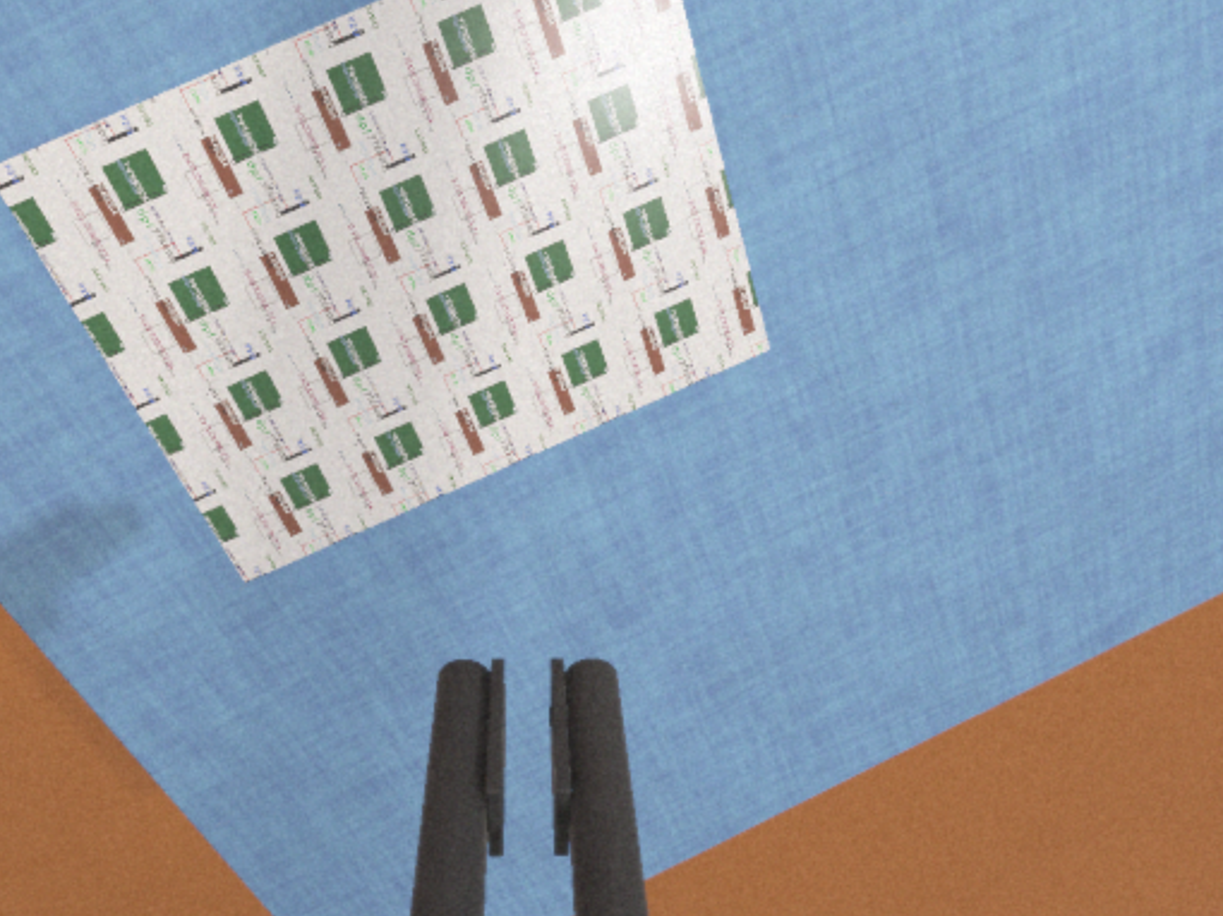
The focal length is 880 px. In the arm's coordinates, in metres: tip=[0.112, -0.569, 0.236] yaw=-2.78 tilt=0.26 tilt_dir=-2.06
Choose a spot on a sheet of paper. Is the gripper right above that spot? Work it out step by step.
Sheet of paper: at (404, 245)
Spot straight below the gripper: (408, 354)
Gap right in the picture ≈ 0.001 m
Gap up in the picture ≈ 0.050 m
Picture right, in the arm's axes = (cos(yaw), sin(yaw)) = (cos(-2.78), sin(-2.78)) = (-0.935, -0.354)
Picture up, in the arm's axes = (-sin(yaw), cos(yaw)) = (0.354, -0.935)
Move = gap right · picture right + gap up · picture up = 0.001 · (-0.935, -0.354) + 0.050 · (0.354, -0.935) = (0.017, -0.047) m
Goal = tip + move = (0.112, -0.569) + (0.017, -0.047) = (0.129, -0.616) m
Distance to move = √(0.017² + (-0.047)²) = 0.050 m
Lined up (within 0.02 m)? 0.050 ≥ 0.02, so no
